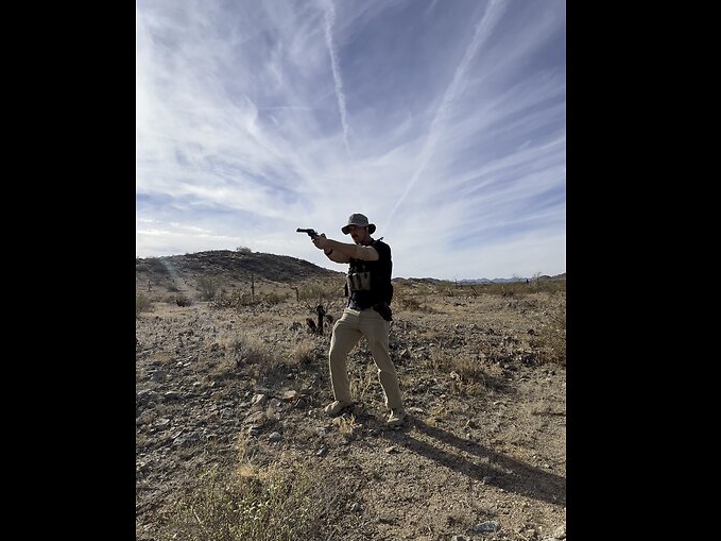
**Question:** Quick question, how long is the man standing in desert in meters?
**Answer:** 1.64 m end to end.

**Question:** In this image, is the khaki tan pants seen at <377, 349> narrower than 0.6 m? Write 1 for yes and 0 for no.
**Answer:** 1

